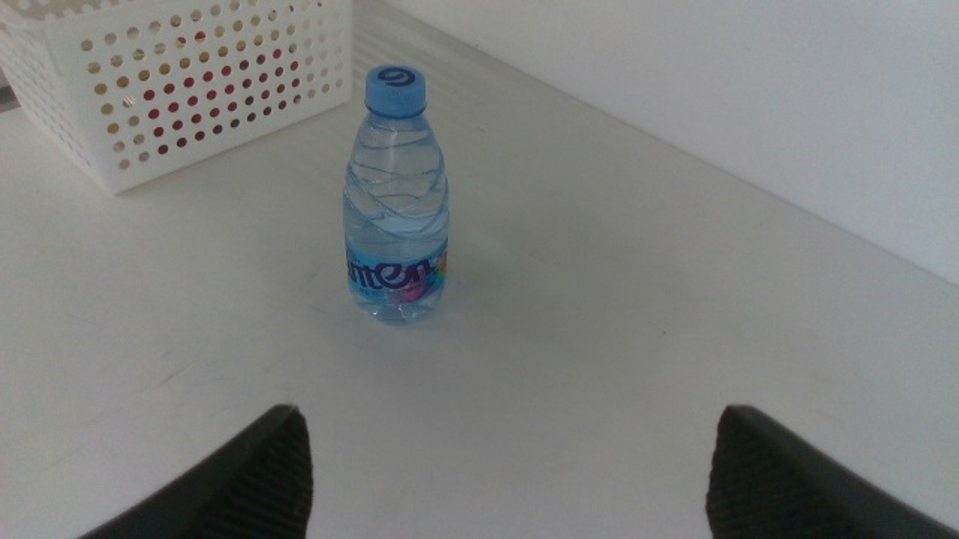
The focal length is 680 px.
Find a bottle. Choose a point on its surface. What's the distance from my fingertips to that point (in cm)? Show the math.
Where the fingertips would meet: pixel (517, 448), depth ≈ 11.9 cm
Bottle: pixel (394, 193), depth ≈ 37.4 cm
Ahead = object depth − fingertip depth = 37.4 − 11.9 = 25.5 cm
Right of the fingertips ≈ -5.3 cm
Down from the fingertips ≈ -7.3 cm
Total distance = √(ahead² + right² + down²) = √(25.5² + (-5.3)² + (-7.3)²) = 27.0 cm
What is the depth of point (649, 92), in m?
0.63
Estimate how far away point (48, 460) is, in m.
0.35
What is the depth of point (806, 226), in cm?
55.4
